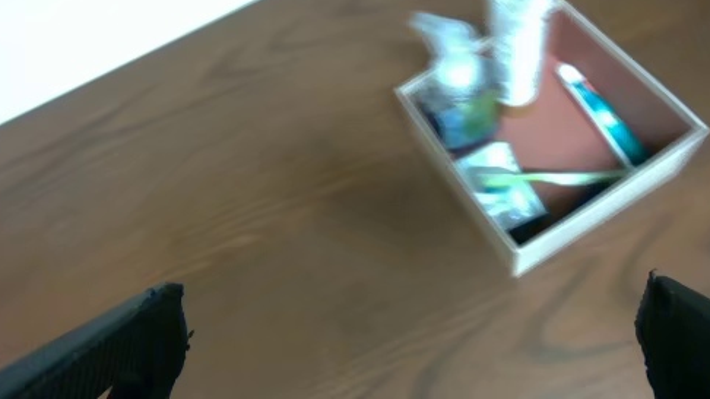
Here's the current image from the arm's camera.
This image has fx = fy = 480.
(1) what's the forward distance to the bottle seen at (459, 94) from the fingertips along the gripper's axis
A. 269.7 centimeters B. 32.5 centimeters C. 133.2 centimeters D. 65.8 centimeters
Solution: B
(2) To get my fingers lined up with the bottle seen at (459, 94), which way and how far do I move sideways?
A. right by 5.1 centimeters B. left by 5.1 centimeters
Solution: A
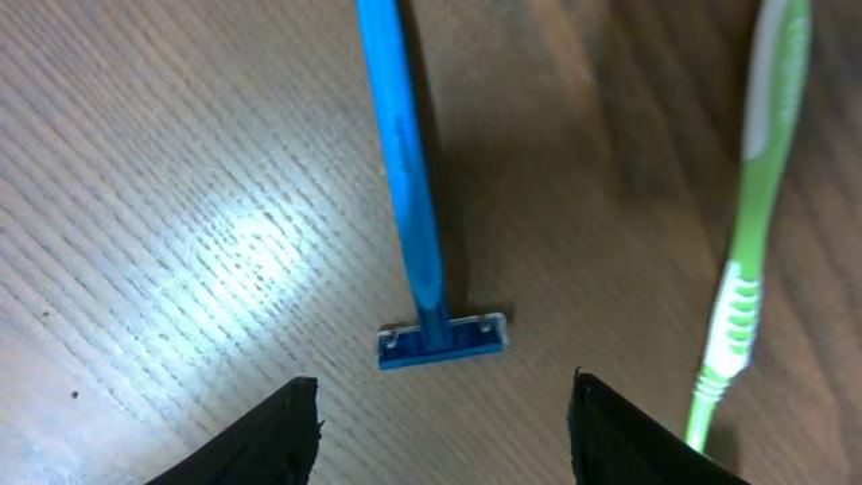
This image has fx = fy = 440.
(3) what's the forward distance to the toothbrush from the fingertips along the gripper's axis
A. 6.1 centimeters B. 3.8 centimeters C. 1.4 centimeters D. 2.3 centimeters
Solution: A
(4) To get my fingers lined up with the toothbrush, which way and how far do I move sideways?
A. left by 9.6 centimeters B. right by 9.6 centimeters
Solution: B
